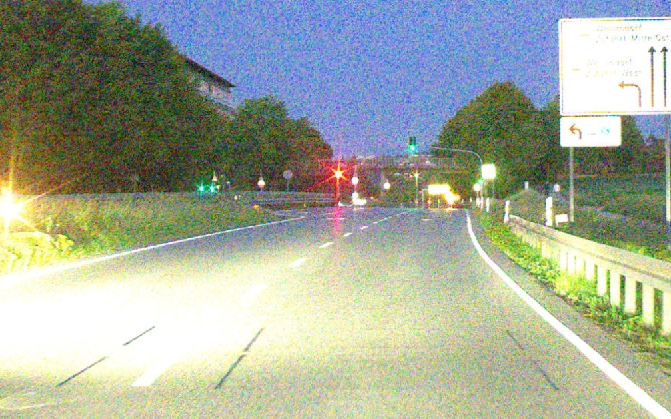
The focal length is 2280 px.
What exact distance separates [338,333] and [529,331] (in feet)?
6.53

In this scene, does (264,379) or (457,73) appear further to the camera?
(457,73)

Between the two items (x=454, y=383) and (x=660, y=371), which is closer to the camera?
(x=454, y=383)

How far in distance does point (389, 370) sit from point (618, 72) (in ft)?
101

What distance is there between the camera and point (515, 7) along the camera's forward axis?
4797 centimetres

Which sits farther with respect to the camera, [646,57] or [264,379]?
[646,57]

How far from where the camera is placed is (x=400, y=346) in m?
20.0

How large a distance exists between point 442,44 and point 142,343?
28301mm

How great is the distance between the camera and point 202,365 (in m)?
18.1

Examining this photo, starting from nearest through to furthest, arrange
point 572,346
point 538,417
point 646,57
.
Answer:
point 538,417 < point 572,346 < point 646,57

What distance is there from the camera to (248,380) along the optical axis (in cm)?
1694

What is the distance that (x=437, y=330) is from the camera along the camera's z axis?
22386 millimetres

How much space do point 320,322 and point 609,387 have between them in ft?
23.8

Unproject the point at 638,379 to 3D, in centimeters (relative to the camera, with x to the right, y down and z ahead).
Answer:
(228, 127, 1716)

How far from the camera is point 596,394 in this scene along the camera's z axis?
16.0 meters

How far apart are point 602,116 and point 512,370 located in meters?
30.4

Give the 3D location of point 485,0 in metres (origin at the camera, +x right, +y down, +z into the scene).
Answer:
(3.16, -4.37, 48.04)

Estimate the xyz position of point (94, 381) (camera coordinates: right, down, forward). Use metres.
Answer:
(-1.76, 1.25, 16.68)

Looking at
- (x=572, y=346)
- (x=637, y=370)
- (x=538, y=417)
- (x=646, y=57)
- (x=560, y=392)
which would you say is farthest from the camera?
(x=646, y=57)

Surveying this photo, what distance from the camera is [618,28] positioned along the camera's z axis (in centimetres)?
4768

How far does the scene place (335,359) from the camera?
61.8 ft

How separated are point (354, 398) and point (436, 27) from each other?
3288cm

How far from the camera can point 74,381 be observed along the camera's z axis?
16.6 meters
